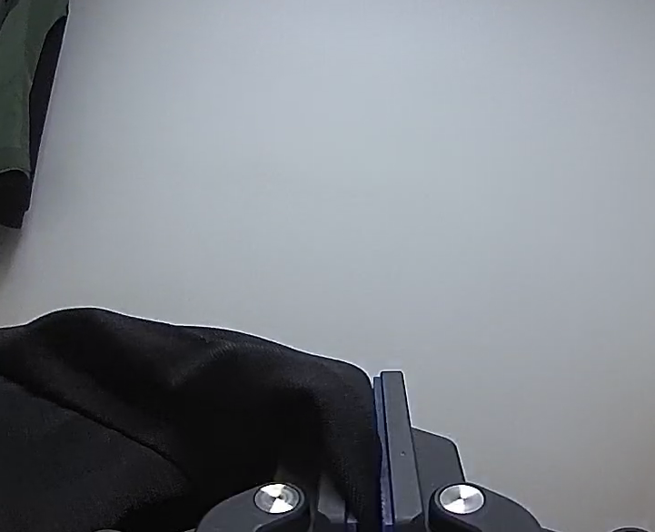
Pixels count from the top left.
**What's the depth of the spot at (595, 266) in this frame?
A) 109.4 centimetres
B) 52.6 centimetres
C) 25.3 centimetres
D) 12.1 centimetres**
A)

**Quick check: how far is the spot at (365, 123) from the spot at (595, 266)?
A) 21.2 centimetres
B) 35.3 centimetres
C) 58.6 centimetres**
C)

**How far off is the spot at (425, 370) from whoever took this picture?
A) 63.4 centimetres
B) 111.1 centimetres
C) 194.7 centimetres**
B)

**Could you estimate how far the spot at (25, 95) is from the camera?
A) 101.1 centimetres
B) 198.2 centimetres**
A)

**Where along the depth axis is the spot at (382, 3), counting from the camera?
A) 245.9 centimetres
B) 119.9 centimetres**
B)

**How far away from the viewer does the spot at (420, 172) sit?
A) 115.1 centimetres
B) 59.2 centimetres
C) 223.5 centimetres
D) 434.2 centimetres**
A)

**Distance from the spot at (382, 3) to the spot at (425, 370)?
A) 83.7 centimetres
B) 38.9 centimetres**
A)

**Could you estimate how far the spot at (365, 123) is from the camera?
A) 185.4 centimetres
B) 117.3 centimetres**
B)

